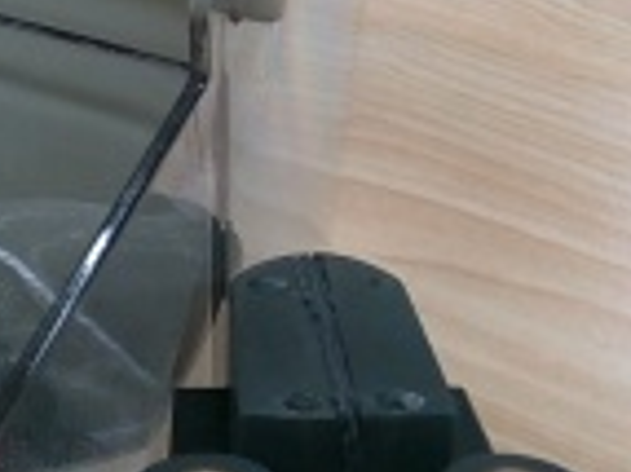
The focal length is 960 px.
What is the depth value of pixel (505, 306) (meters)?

Maybe 0.212 meters.

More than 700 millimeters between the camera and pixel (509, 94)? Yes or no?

No.

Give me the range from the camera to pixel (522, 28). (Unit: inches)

Pixel (522, 28) sits about 11.1 inches away.

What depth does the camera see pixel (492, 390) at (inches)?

Somewhere near 7.8 inches.

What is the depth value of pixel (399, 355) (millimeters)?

91 millimeters.

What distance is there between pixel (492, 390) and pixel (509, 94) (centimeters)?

Roughly 9.5 centimeters in a straight line.

